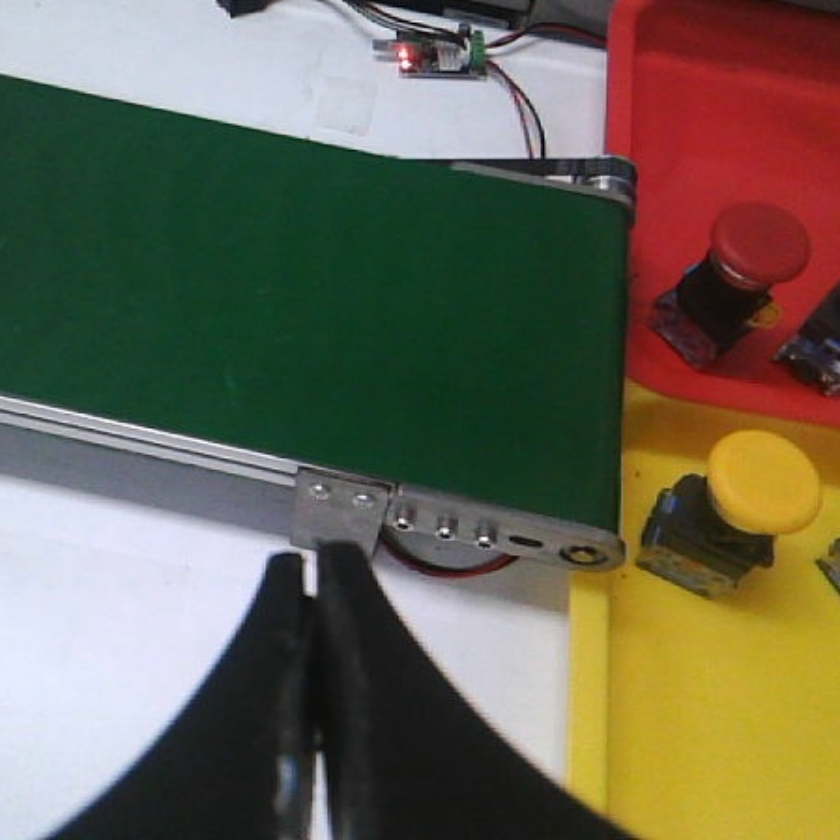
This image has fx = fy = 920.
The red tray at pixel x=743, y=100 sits 51.2 centimeters from the camera.
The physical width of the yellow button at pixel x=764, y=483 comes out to 3.6 centimeters.
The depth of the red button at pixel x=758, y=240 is 36.2 centimeters.
